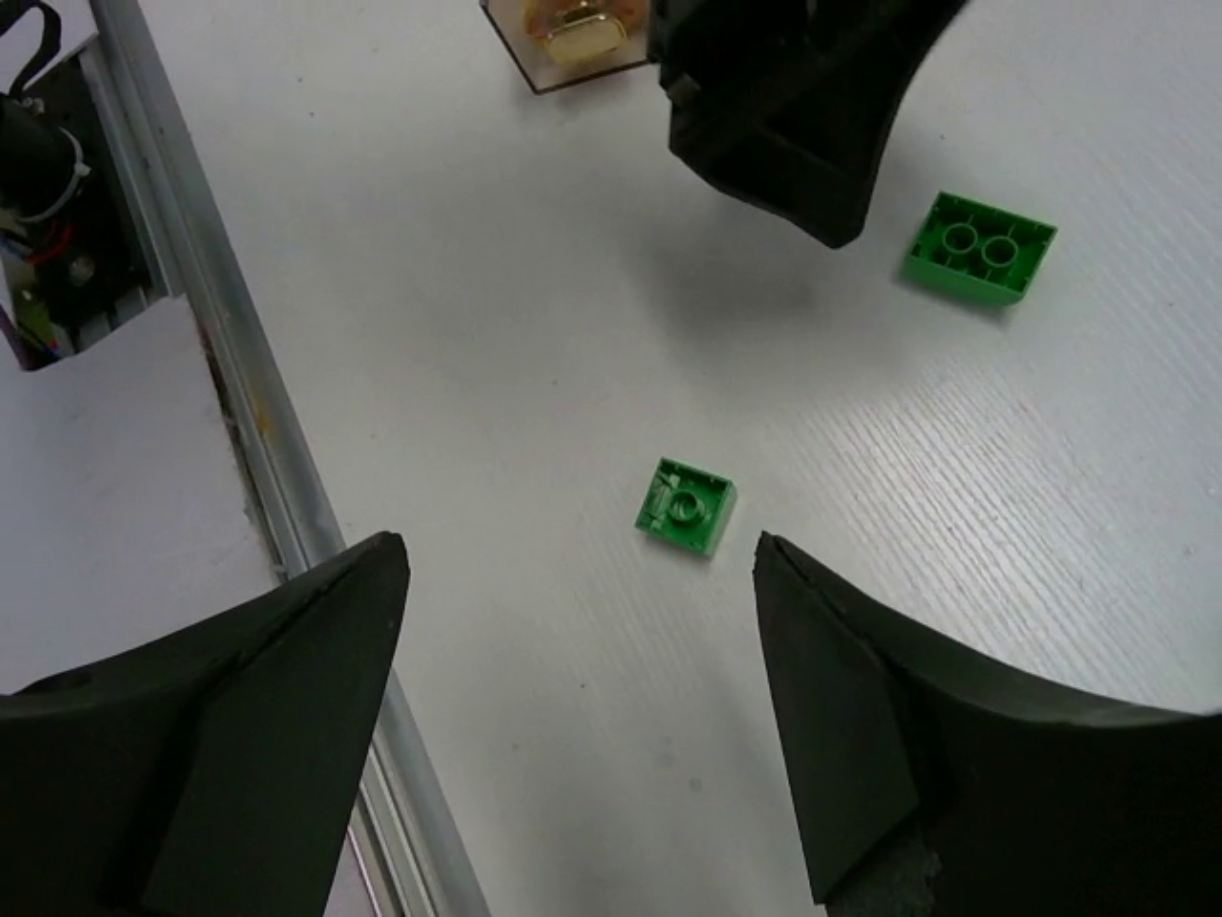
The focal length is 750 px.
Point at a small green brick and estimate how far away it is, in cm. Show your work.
Location: (690, 501)
Edges: (649, 492), (724, 521)
Apparent size = √((724 - 649)² + (521 - 492)²) = 80 px
True size ≈ 3.5 cm
Distance from the camera = focal length · true size / apparent size = 750 · 3.5 / 80 = 32.8 cm
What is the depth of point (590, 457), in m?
0.349
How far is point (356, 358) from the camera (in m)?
0.401
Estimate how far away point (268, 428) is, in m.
0.413
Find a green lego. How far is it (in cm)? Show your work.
Location: (978, 253)
Edges: (919, 234), (1036, 271)
Apparent size = √((1036 - 919)² + (271 - 234)²) = 123 px
True size ≈ 4.7 cm
Distance from the camera = focal length · true size / apparent size = 750 · 4.7 / 123 = 28.7 cm
